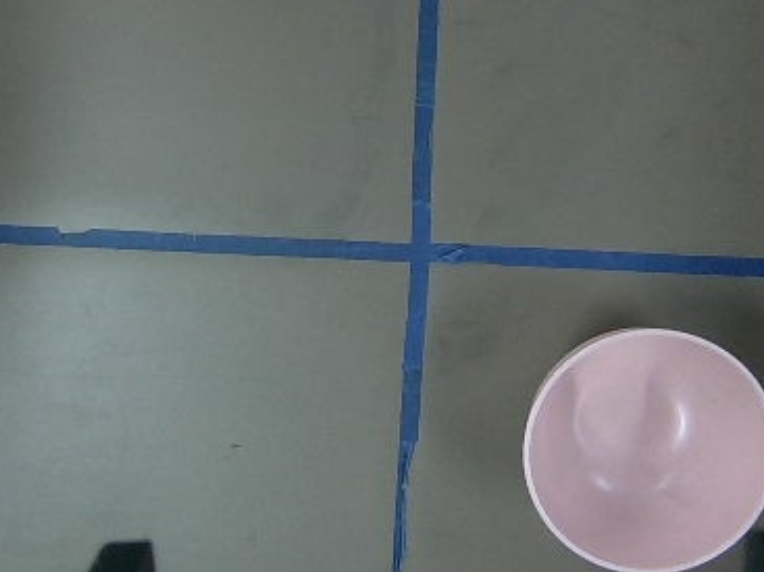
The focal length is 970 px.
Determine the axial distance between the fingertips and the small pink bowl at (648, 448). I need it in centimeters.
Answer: 34.2cm
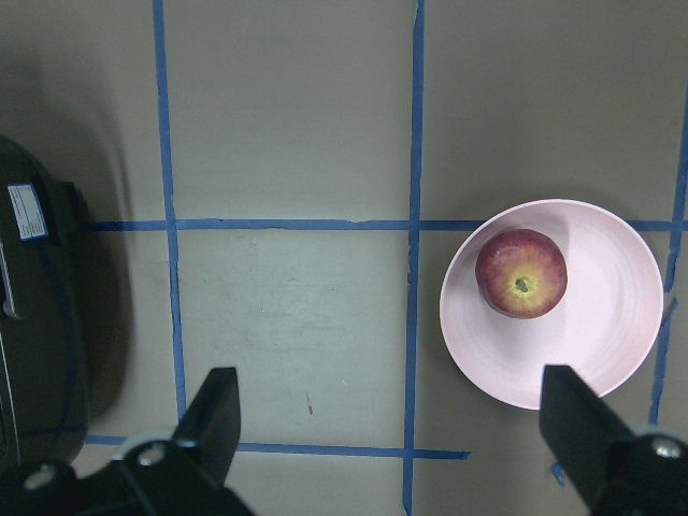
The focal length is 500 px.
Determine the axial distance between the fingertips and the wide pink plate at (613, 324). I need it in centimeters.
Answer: 30.9cm
